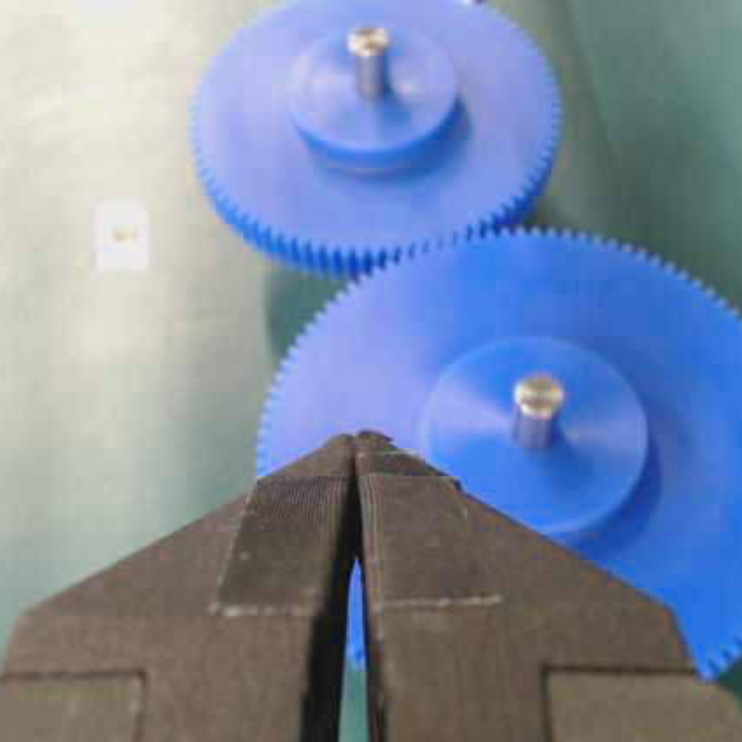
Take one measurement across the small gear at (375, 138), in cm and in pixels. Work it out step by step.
Physical size ~ 12.1 cm
Edge pixels: (191, 138), (559, 138)
Size in the image = 559 - 191 = 368 px
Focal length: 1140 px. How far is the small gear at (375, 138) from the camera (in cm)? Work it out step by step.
Distance from the camera = focal length * physical size / size in the image = 1140 * 12.1 / 368 = 37.5 cm
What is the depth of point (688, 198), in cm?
42.1
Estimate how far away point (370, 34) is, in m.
0.352
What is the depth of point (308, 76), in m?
0.372
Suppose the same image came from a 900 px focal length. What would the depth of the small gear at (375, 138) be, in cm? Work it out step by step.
Distance from the camera = focal length * physical size / size in the image = 900 * 12.1 / 368 = 29.6 cm
